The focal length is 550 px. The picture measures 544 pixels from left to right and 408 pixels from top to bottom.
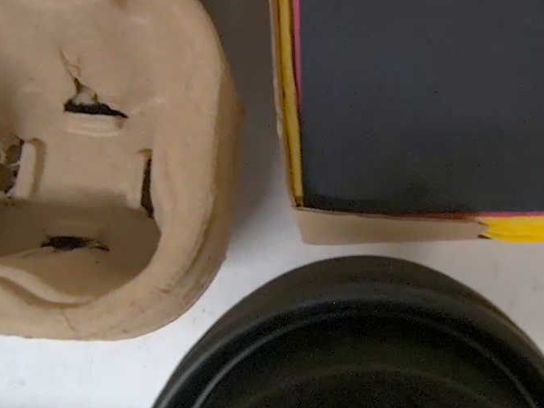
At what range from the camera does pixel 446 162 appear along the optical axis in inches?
6.76

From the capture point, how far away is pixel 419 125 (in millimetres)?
176

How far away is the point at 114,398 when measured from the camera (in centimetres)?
21.5

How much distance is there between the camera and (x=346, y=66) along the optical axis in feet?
0.60

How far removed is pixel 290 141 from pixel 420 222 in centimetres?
4.7

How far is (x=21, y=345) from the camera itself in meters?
0.22

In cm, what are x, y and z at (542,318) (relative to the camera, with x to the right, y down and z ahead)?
(11.0, 4.3, 20.5)

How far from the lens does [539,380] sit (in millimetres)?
85

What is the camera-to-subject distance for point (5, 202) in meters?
0.20

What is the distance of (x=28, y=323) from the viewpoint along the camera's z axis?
5.78 inches

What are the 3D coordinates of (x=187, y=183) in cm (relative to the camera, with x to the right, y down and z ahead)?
(-2.1, -0.4, 15.3)

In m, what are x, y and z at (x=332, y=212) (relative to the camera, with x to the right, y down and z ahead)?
(0.020, 0.003, 0.169)

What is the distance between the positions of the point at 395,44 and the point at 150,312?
4.36 inches

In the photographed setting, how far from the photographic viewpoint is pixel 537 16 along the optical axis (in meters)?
0.18
